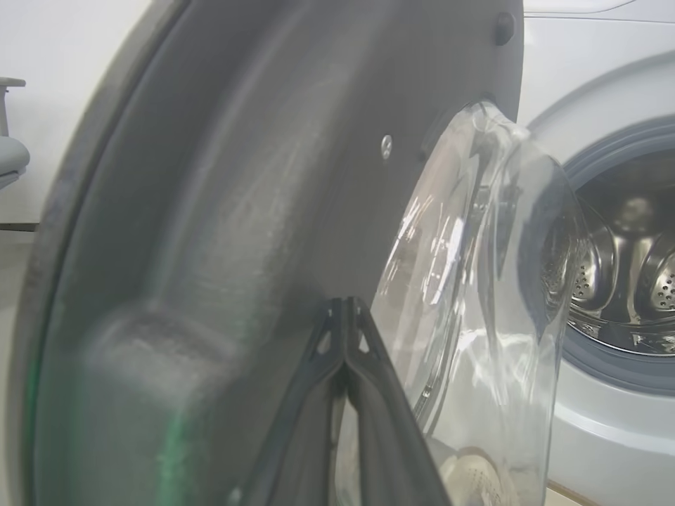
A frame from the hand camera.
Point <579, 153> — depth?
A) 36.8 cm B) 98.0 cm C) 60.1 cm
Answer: A
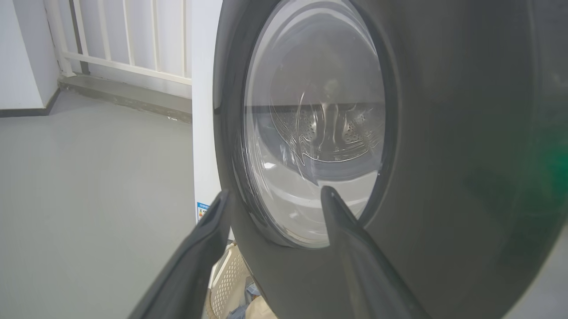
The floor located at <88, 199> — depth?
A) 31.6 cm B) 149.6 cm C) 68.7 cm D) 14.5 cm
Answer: C
